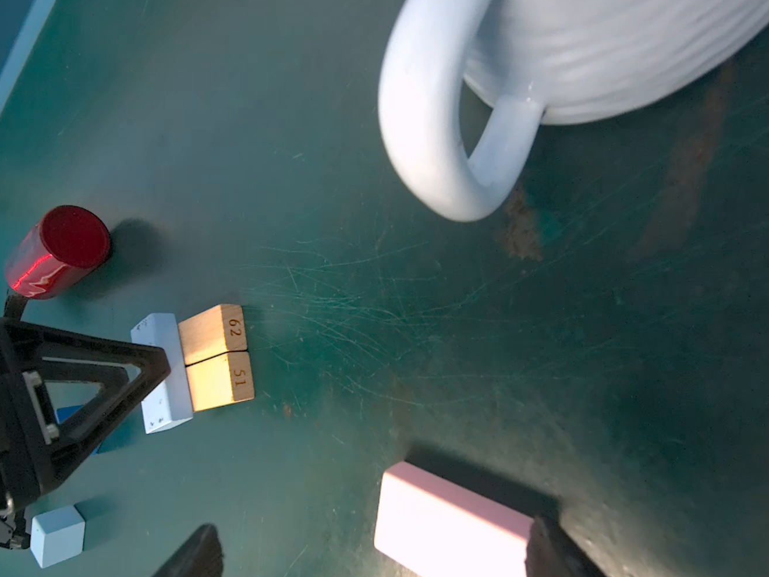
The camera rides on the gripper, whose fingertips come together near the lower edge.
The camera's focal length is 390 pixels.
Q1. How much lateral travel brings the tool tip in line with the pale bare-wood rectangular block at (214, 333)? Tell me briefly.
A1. 8cm left, more or less.

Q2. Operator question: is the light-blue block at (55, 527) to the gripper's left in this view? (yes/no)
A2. Yes.

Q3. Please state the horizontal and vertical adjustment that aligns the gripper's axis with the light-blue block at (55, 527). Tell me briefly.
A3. Go 26cm left and 21cm down.

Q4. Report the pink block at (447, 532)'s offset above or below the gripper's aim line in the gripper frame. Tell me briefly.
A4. Move the gripper 4cm down.

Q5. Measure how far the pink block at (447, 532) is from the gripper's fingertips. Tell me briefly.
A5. Something like 6cm.

